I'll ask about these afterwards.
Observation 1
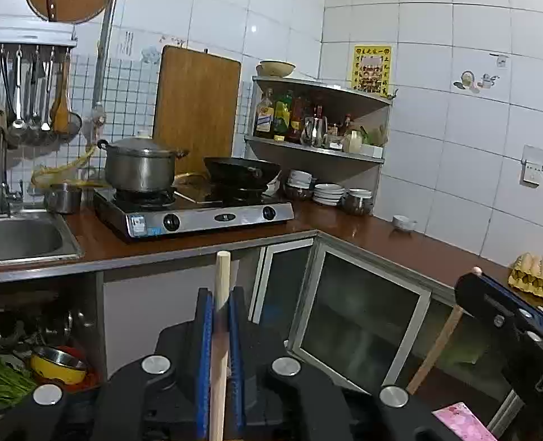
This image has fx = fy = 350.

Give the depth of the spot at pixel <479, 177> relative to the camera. 4.7 feet.
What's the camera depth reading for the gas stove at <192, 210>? 3.5 feet.
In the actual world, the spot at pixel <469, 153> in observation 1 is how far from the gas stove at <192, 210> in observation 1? 4.2 feet.
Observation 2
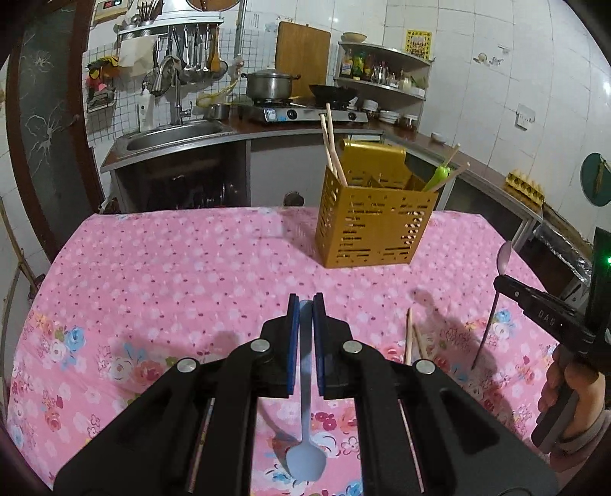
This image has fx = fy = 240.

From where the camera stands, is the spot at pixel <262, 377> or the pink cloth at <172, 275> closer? The spot at pixel <262, 377>.
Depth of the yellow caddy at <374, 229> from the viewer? 1.0 feet.
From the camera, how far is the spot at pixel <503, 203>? 2.8 feet.
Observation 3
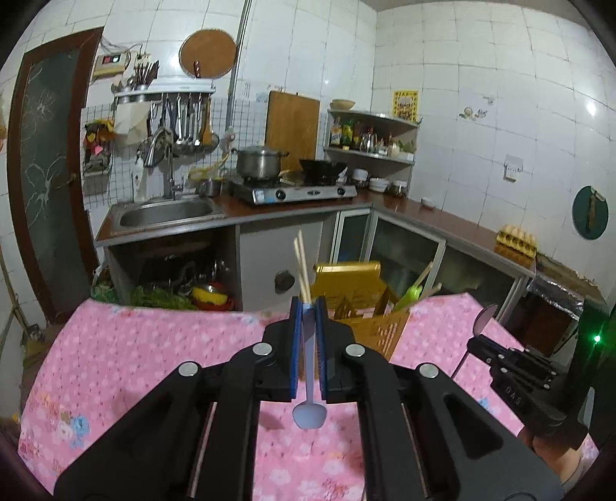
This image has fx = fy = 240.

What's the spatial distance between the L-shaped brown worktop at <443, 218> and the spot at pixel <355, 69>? 4.8 feet.
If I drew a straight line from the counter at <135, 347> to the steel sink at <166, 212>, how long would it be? 2.7 feet.
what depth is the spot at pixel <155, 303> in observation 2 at 0.8 feet.
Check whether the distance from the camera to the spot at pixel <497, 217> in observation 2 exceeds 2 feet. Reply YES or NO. YES.
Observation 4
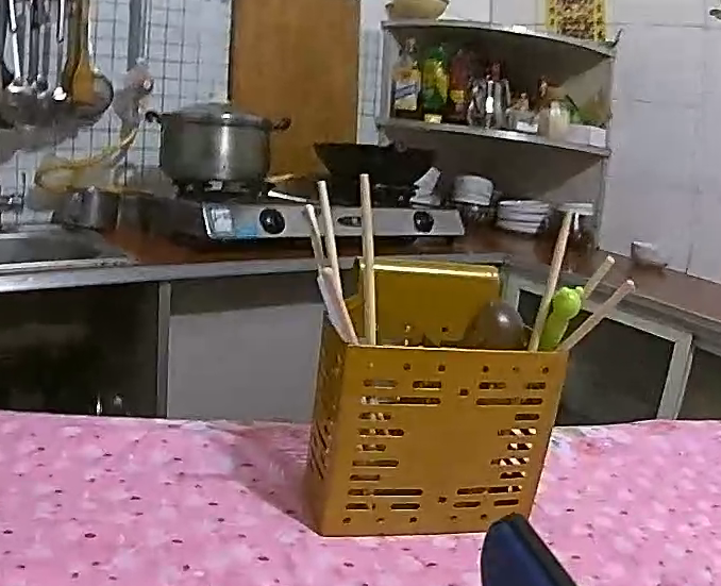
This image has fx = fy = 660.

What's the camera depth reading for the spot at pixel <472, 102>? 6.0 feet.
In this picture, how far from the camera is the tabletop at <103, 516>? 1.2 feet.
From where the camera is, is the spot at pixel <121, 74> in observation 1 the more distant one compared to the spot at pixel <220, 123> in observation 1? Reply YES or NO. NO.
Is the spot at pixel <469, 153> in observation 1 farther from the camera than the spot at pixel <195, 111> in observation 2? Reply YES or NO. YES.
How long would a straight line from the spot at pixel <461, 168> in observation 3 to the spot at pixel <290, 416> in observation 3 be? 5.9 feet.
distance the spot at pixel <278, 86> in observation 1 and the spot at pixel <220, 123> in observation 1 1.2 feet.
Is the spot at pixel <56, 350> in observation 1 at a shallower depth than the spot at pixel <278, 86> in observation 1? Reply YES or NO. YES.
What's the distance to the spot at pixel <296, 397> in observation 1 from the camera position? 0.2 feet.
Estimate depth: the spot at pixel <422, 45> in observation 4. 6.4 feet.
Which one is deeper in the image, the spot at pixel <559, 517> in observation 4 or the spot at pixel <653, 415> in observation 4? The spot at pixel <653, 415> in observation 4.
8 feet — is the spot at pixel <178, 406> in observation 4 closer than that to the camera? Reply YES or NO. YES.
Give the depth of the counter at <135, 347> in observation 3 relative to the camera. 1.0 feet.
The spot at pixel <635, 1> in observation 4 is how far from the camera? 5.9 feet.
